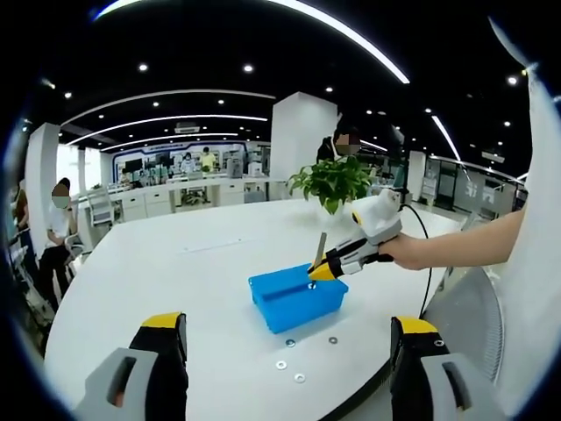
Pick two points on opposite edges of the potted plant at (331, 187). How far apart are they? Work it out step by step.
True size ≈ 22.1 cm
Edges: (318, 163), (342, 205)
Size in pixels = sqrt((342 - 318)^2 + (205 - 163)^2) = 48 px
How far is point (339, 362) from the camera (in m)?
0.224
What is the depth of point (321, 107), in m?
2.907
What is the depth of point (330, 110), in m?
2.998
